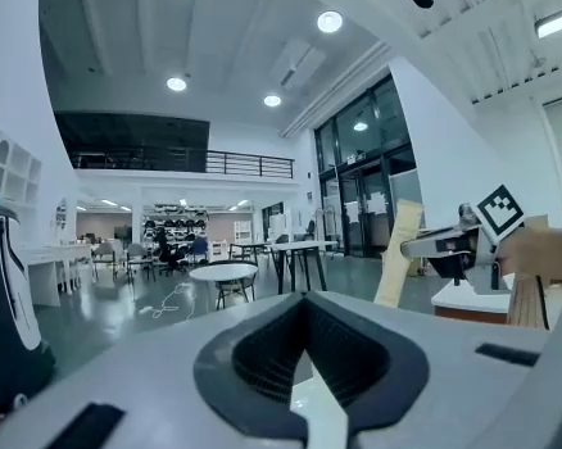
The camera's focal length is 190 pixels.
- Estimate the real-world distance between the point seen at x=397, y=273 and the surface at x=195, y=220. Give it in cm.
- ~626 cm.
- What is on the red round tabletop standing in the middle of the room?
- The round tabletop is white, not red.
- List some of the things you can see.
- Tables, chairs, ceiling lights, tall windows, a balcony railing, a black-and-white marker, gripper fingers
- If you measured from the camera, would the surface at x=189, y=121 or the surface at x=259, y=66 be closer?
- The surface at x=259, y=66.
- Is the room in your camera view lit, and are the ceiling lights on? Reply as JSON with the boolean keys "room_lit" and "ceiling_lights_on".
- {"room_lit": true, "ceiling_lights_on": true}
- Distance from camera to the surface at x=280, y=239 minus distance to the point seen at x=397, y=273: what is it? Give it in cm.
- ~475 cm.
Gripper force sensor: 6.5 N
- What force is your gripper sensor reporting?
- My gripper force sensor is reporting 6.5 N.
